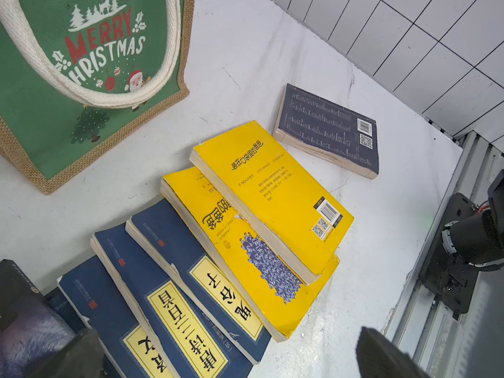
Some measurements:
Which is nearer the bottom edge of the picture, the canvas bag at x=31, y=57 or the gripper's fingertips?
the gripper's fingertips

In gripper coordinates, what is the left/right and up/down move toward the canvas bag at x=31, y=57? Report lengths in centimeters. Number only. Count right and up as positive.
[-12.6, +8.3]

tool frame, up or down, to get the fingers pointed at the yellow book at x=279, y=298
down

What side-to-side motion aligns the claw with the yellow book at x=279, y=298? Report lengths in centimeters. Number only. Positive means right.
+5.9

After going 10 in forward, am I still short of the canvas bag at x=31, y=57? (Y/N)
N

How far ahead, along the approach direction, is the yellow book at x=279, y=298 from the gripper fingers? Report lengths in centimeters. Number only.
14.0

